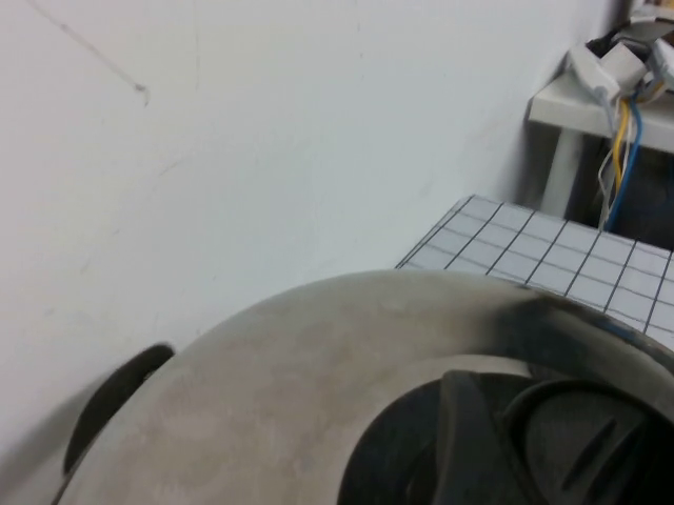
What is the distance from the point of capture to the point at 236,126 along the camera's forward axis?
384 mm

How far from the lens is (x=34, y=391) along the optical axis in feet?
1.047

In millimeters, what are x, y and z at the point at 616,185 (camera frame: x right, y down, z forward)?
(400, -107, 905)

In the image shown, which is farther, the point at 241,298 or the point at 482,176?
the point at 482,176

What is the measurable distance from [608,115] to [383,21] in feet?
1.775

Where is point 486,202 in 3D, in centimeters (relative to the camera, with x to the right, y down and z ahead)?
(19.5, -7.5, 81.0)

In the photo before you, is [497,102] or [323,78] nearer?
[323,78]

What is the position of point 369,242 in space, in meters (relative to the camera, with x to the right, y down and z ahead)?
(0.034, -0.018, 0.596)

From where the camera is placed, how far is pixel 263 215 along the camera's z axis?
1.417 ft

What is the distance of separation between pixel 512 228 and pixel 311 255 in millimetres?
345

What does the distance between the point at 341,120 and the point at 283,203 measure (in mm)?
89

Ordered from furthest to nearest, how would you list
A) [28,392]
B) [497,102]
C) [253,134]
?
[497,102] → [253,134] → [28,392]

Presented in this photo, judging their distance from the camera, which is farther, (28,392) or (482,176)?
(482,176)

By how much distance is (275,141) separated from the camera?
42.2 centimetres

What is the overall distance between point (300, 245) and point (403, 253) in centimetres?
21.8

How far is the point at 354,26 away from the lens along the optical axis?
0.466m

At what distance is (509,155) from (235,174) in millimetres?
627

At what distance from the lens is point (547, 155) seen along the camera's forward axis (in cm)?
110.8

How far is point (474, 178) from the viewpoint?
820mm

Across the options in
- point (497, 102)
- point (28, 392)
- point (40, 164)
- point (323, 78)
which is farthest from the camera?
point (497, 102)

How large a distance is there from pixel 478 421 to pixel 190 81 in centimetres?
29.3

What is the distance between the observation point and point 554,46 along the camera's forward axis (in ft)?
3.150

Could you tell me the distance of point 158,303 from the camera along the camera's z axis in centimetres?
36.3
